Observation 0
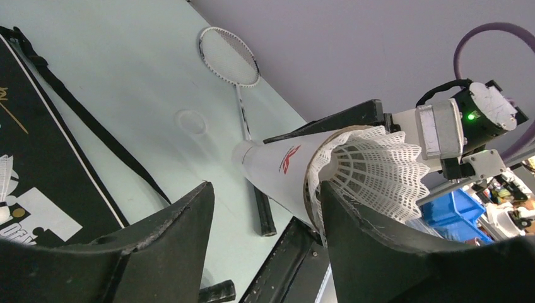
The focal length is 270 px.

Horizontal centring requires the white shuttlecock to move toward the left.
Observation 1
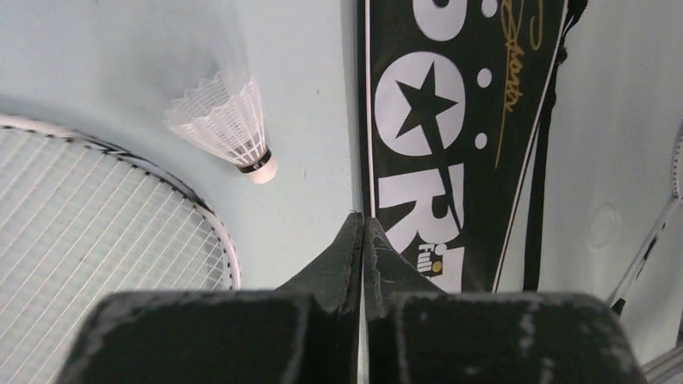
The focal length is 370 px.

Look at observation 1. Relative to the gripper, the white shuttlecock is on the left.
